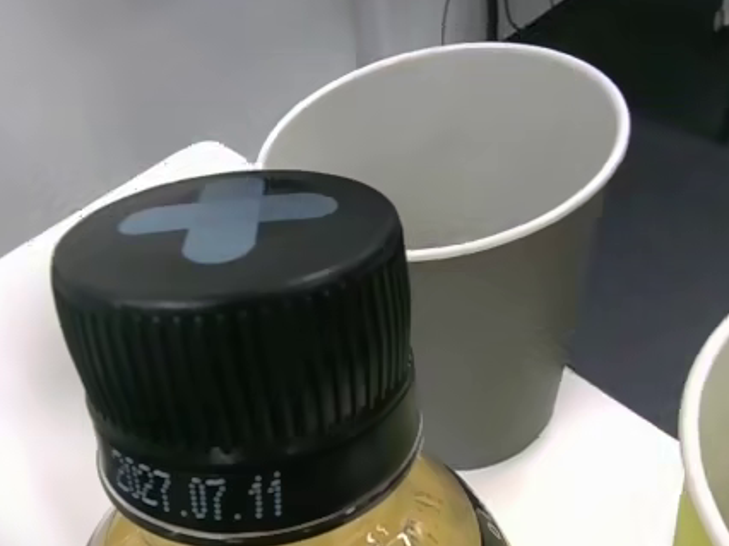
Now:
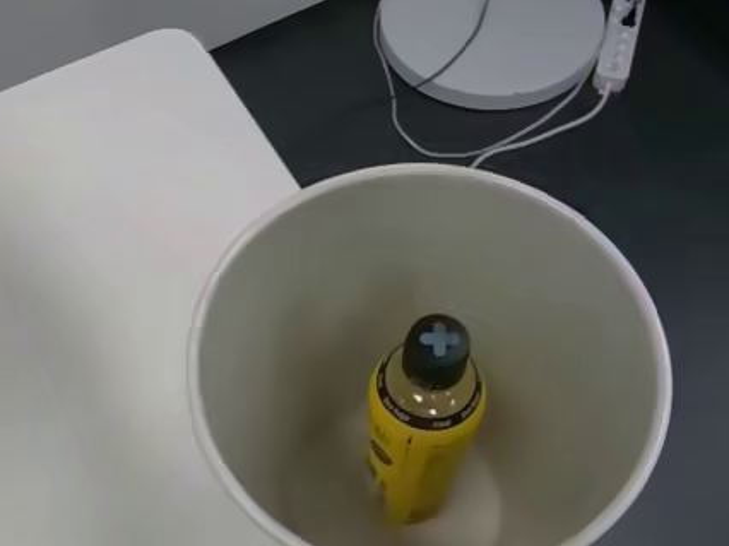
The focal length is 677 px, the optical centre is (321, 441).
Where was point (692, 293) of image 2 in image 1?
[707, 297]
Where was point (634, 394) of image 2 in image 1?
[604, 135]
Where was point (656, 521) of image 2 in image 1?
out of view
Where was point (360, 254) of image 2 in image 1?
[373, 147]
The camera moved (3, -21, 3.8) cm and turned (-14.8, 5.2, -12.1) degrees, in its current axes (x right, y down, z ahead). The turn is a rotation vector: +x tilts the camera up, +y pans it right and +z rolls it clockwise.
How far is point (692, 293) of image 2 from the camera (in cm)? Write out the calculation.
Same point in image 1: (707, 297)
Lens distortion: small
Corrected for the turn = (707, 297) rotated by (14.8, -5.2, 12.1) degrees = (695, 197)
Disparity in y = 197 - 293 = -96 px
Pixels from centre = 197 - 441 = -244 px
Depth = (focal length * move down - pixels from centre * move ahead) / disparity = (677 * (-21) - (-244) * 3.8) / (-96) = (-14217 - (-927.2)) / (-96) = -13289.8 / (-96) = 138.4 cm
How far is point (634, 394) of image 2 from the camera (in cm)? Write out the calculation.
Same point in image 1: (604, 135)
Lens distortion: small
Corrected for the turn = (604, 135) rotated by (14.8, -5.2, 12.1) degrees = (654, -16)
Disparity in y = -16 - 394 = -410 px
Pixels from centre = -16 - 441 = -457 px
Depth = (focal length * move down - pixels from centre * move ahead) / disparity = (677 * (-21) - (-457) * 3.8) / (-410) = (-14217 - (-1736.6)) / (-410) = -12480.4 / (-410) = 30.4 cm
